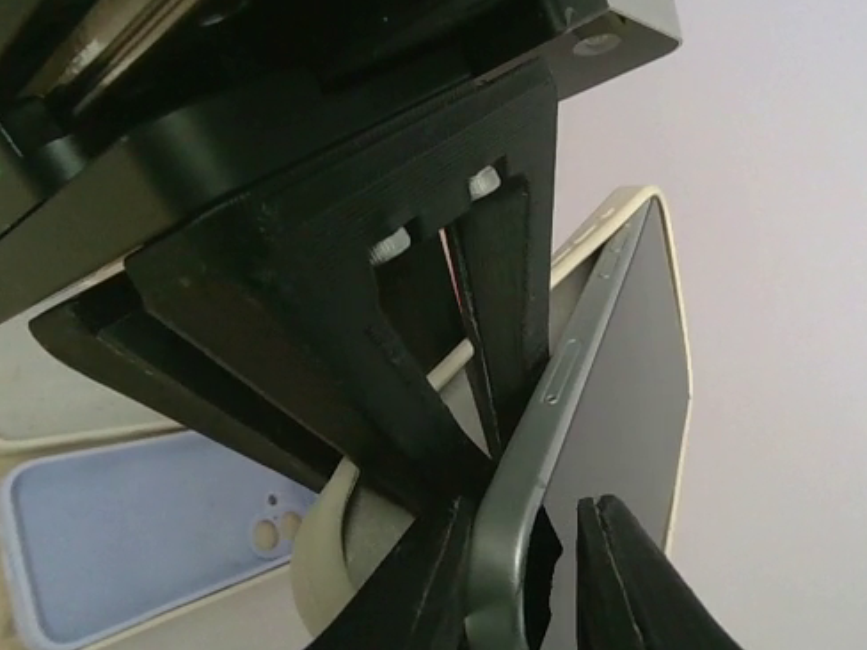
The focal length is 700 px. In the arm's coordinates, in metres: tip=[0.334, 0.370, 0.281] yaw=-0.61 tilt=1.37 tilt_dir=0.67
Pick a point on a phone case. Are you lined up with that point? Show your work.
Phone case: at (121, 533)
Going straight down, the gripper lands at: (527, 536)
Error right in the image: about 0.053 m (as if seen from straight overhead; perspective puts the point's pixel left of the landing spot)
Error up in the image: about 0.088 m
Image right, in the arm's axes = (cos(yaw), sin(yaw)) = (cos(-0.61), sin(-0.61)) = (0.820, -0.573)
Image up, in the arm's axes = (-sin(yaw), cos(yaw)) = (0.573, 0.820)
Move = error right * image right + error up * image up = 0.053 * (0.820, -0.573) + 0.088 * (0.573, 0.820) = (0.094, 0.042) m
New position = tip + move = (0.334, 0.370) + (0.094, 0.042) = (0.428, 0.412) m
Length of the move = sqrt(0.094^2 + 0.042^2) = 0.103 m
Lined up (within 0.02 m)? 0.103 >= 0.02, so no
